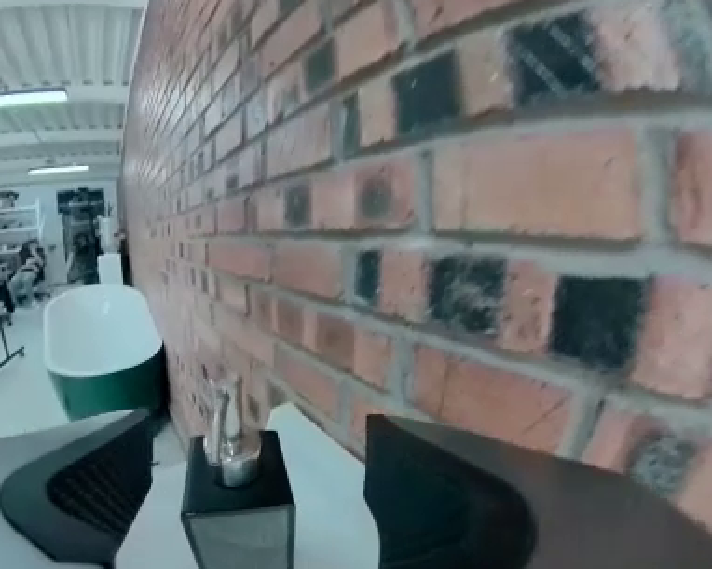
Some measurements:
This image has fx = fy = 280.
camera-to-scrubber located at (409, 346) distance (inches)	not found
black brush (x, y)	black brush not found
larger camera distance the spot at (492, 148) or the spot at (82, 174)	spot at (82, 174)
the brick wall located at (509, 146) distance to camera (inches)	6
